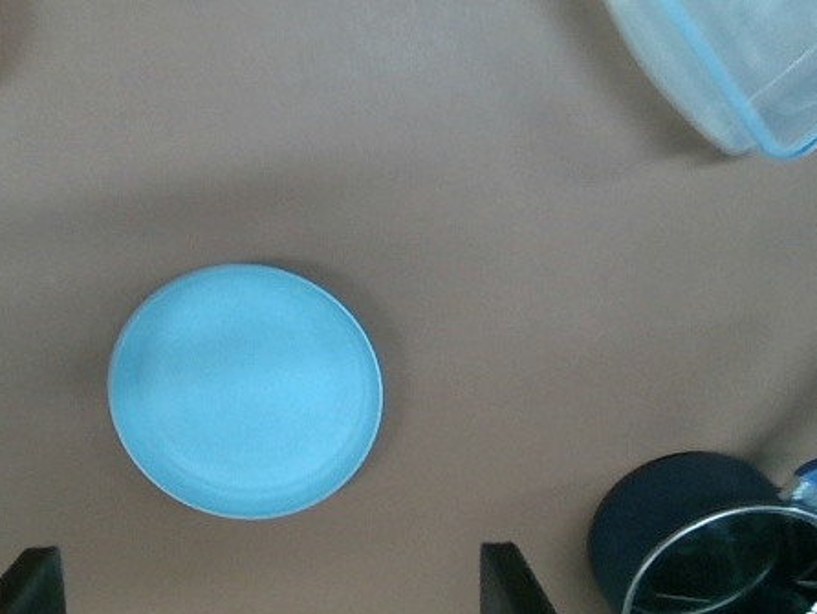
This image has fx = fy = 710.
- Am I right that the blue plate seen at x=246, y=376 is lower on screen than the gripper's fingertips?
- No.
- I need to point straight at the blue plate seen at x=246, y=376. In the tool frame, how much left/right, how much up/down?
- Left: 4.2 cm, down: 4.4 cm.
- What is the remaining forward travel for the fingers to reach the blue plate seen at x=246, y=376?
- 36.9 cm.
